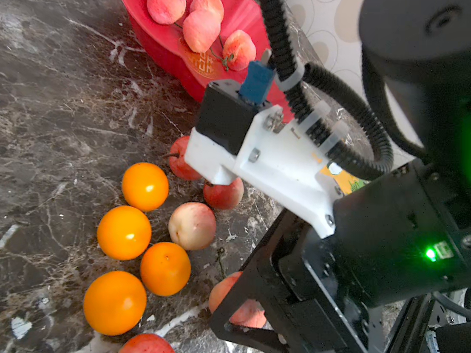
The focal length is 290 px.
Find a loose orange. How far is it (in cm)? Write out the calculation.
Location: (125, 232)
Edge pixels: (96, 233), (151, 233)
Size in the image = 151 - 96 = 55 px
Real size ≈ 3.3 cm
Depth = focal length * real size / size in the image = 290 * 3.3 / 55 = 17.4 cm
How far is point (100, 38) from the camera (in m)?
0.27
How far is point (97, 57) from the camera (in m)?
0.26
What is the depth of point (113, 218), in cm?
17.7
